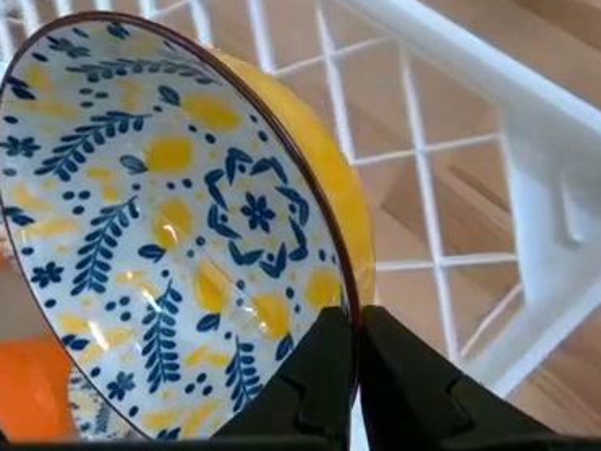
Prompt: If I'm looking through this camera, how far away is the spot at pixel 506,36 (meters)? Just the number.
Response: 0.273

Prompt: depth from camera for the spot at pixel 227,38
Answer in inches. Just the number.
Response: 14.4

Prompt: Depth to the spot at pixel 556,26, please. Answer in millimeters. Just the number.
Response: 260

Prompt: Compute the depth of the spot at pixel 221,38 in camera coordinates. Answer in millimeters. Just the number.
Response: 368

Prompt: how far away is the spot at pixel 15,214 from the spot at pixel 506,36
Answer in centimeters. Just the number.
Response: 24.4

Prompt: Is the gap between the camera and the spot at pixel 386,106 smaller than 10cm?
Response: no

